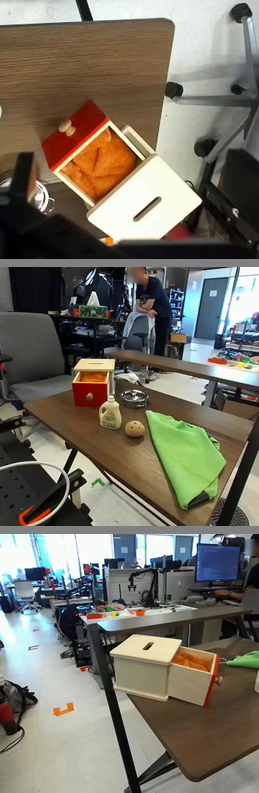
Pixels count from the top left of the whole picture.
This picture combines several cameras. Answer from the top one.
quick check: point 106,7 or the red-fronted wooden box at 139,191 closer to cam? Of the two, point 106,7 and the red-fronted wooden box at 139,191, the one nearest the camera is the red-fronted wooden box at 139,191.
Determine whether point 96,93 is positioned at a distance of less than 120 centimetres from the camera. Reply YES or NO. YES.
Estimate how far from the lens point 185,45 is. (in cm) Point 185,45 sits 144.6 centimetres from the camera.
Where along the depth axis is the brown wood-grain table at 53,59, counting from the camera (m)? Relative to the camera, the brown wood-grain table at 53,59 sits at a depth of 0.512 metres.
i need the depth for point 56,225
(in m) Relative to the camera, point 56,225 sits at a depth of 0.092 metres.
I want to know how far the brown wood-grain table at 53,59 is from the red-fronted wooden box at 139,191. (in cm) In the real scene, the brown wood-grain table at 53,59 and the red-fronted wooden box at 139,191 are separated by 23.7 centimetres, point to point.
